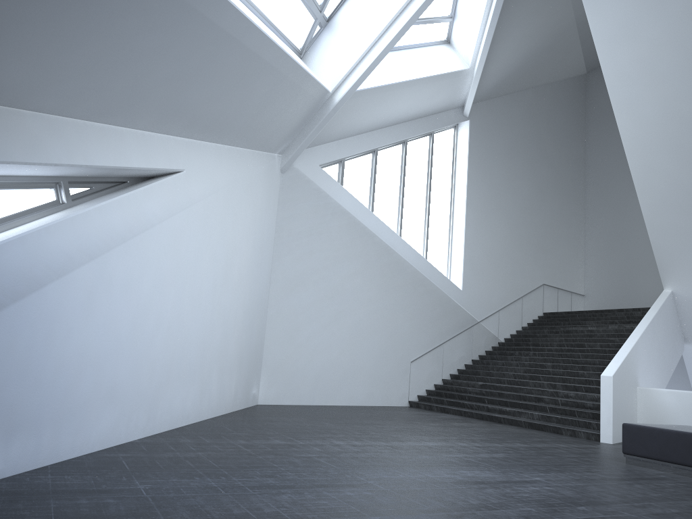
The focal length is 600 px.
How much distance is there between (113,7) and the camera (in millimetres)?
5085

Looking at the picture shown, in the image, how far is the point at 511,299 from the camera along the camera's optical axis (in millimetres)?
21436

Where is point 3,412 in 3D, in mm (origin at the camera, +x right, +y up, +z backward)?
(-2710, -1212, -4746)

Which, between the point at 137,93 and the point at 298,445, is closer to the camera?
the point at 137,93

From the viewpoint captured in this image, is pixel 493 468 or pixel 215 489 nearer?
pixel 215 489

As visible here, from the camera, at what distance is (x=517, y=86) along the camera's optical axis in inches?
867

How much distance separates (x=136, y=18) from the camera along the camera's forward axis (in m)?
5.47

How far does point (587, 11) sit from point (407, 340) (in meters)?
9.67

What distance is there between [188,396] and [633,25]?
1039 centimetres

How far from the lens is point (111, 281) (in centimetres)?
638

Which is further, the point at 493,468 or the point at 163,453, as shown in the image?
the point at 493,468

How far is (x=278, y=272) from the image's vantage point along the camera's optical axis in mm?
14466

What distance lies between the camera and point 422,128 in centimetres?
1867

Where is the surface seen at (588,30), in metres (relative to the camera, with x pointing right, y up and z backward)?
(8.40, 7.95, -20.78)

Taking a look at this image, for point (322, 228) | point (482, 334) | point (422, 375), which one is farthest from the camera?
point (482, 334)

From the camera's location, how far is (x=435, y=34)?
1674cm

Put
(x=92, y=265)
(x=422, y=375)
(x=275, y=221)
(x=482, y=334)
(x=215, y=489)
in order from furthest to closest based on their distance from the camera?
1. (x=482, y=334)
2. (x=422, y=375)
3. (x=275, y=221)
4. (x=92, y=265)
5. (x=215, y=489)

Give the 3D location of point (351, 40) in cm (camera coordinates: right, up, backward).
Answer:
(11, 463, -1264)

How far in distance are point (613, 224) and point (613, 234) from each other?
455 millimetres

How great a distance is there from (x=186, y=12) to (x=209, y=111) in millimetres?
2711

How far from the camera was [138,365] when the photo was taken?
719cm

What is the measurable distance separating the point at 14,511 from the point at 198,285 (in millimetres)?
5416

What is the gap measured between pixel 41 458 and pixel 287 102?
7.83m
